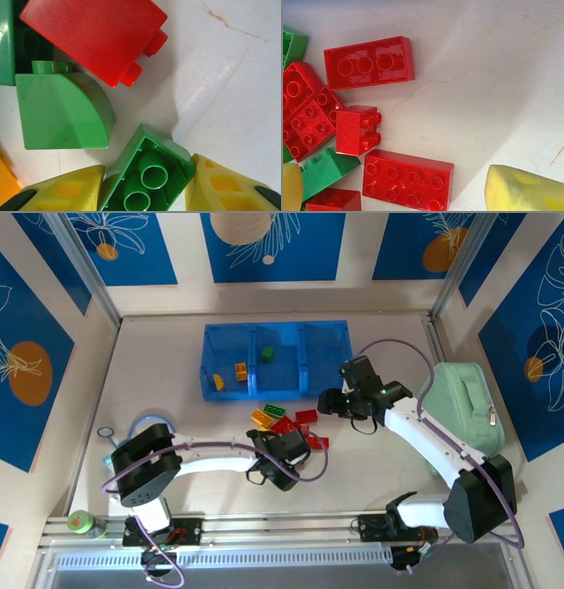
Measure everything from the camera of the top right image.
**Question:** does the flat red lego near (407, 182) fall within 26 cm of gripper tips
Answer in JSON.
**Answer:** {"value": true}

